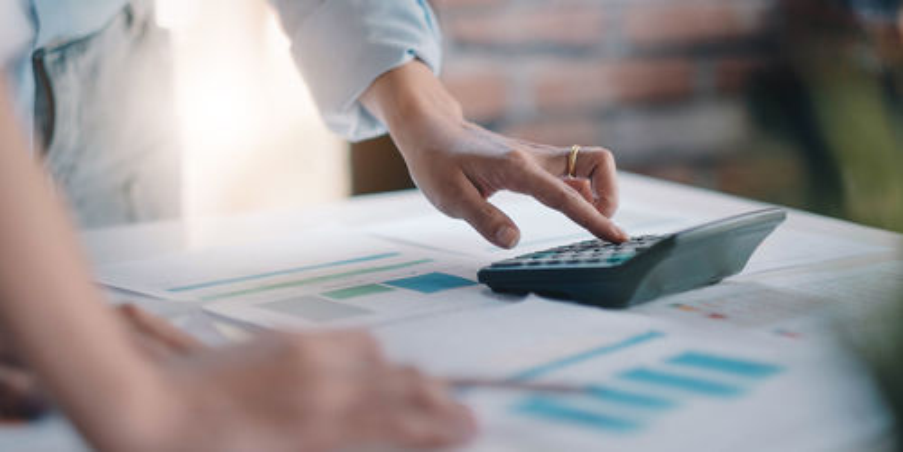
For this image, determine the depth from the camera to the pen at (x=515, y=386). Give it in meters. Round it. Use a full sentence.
The z-distance from the camera to the pen at (x=515, y=386) is 0.80m.
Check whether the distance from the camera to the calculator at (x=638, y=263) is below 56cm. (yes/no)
no
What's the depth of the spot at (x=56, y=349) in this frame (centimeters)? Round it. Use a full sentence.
Looking through the camera, the spot at (x=56, y=349) is about 69cm away.
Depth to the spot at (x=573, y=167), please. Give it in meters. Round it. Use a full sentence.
Seen from the camera, the spot at (x=573, y=167) lies at a depth of 1.16m.
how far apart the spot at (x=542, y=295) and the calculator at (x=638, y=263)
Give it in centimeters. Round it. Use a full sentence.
The actual distance between the spot at (x=542, y=295) and the calculator at (x=638, y=263) is close to 7cm.
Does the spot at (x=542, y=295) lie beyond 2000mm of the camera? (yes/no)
no
